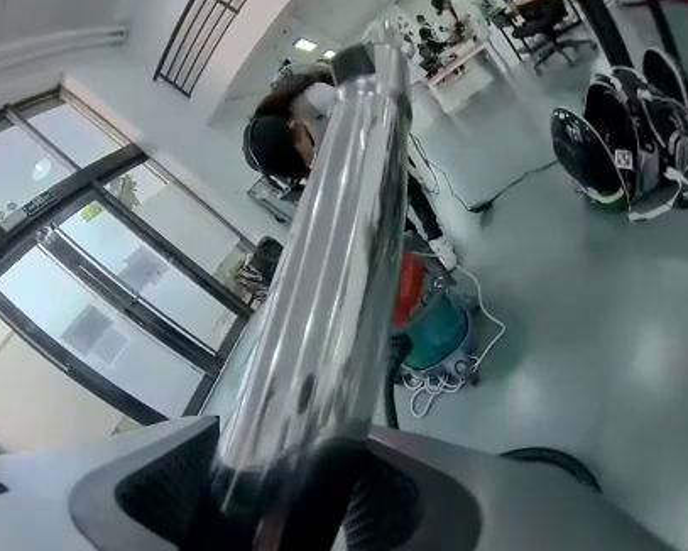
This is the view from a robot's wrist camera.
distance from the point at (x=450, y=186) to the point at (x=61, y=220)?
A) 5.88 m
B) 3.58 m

B) 3.58 m

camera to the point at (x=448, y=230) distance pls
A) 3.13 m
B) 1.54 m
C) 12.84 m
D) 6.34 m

B) 1.54 m

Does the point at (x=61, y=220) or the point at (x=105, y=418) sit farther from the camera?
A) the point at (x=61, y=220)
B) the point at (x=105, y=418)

A) the point at (x=61, y=220)

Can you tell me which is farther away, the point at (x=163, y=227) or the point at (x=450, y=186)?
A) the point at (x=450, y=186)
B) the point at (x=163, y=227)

B) the point at (x=163, y=227)

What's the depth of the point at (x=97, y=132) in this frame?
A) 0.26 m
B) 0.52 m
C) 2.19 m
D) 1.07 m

C) 2.19 m

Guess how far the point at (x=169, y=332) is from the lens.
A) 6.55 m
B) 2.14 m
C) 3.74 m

B) 2.14 m

